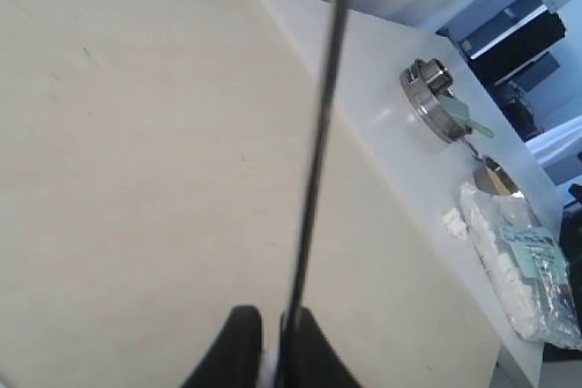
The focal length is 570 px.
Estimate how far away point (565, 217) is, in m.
1.83
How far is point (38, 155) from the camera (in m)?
0.41
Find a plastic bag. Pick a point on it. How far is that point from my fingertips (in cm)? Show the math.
Where the fingertips would meet: at (274, 342), depth ≈ 12.0 cm
Plastic bag: at (520, 254), depth ≈ 94.3 cm
Forward = object depth − fingertip depth = 94.3 − 12.0 = 82.3 cm
Right of the fingertips ≈ 41.5 cm
Down from the fingertips ≈ 7.3 cm
Straight-line distance = √(forward² + right² + down²) = √(82.3² + 41.5² + 7.3²) = 92.5 cm
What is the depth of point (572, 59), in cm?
509.1
